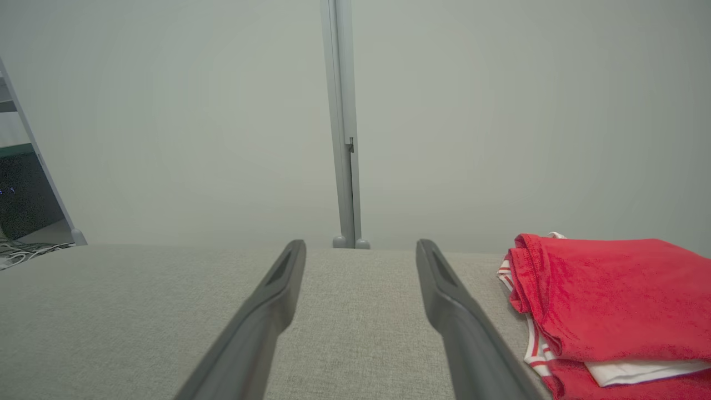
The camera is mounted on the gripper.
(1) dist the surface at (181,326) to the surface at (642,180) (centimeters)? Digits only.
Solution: 82.1
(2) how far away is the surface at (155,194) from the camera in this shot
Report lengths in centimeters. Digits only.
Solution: 82.3
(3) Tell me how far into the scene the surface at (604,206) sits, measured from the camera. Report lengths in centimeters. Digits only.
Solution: 57.2
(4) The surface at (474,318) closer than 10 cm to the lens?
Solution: yes
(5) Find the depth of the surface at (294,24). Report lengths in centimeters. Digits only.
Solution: 57.5
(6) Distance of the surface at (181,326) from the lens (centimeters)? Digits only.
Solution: 27.2
